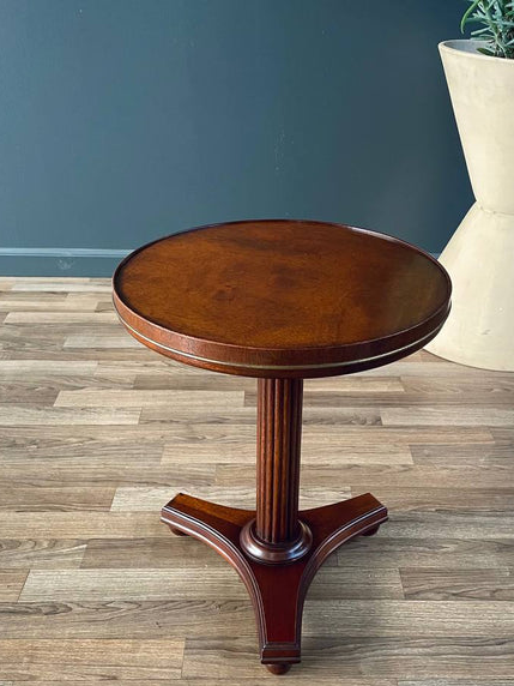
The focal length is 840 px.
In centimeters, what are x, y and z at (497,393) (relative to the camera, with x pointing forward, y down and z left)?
(214, 13, -62)

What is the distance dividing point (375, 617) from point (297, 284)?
59 centimetres

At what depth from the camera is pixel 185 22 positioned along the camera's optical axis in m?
2.53

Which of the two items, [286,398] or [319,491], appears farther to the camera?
[319,491]

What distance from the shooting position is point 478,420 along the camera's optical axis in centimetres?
202

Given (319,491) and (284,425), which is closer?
(284,425)

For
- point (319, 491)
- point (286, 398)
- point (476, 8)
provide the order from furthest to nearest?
point (476, 8) > point (319, 491) > point (286, 398)

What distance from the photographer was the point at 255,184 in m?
2.70

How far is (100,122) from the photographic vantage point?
2646 millimetres

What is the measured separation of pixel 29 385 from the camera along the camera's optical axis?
7.14 ft

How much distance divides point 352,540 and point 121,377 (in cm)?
88

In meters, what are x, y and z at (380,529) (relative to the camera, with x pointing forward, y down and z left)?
(1.64, 0.37, -0.24)

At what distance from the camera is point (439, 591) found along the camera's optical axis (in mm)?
1468

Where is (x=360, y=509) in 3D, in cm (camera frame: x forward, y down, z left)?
(159, 32, -20)

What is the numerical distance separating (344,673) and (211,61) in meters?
1.89

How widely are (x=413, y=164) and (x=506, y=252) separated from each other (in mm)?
583

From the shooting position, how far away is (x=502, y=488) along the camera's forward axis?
176cm

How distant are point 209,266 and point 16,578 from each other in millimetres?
669

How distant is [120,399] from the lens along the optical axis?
2.11 m

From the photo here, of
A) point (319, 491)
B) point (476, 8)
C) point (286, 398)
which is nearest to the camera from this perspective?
point (286, 398)

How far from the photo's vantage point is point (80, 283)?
2.82 metres

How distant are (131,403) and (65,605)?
722 millimetres
